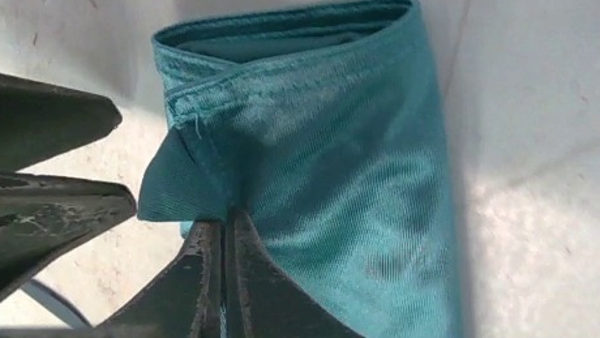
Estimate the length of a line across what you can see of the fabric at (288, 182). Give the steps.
Actual size ≈ 7.7 cm
Endpoints: (141, 197), (447, 166)
Size in pixels = √((447 - 141)² + (197 - 166)²) = 308 px
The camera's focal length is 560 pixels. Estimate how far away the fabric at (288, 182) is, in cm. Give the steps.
Depth = focal length × actual size / size in pixels = 560 × 7.7 / 308 = 14.0 cm
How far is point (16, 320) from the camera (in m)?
0.332
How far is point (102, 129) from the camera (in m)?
0.195
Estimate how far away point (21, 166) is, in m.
0.197
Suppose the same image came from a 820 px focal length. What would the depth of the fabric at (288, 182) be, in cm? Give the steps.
Depth = focal length × actual size / size in pixels = 820 × 7.7 / 308 = 20.5 cm
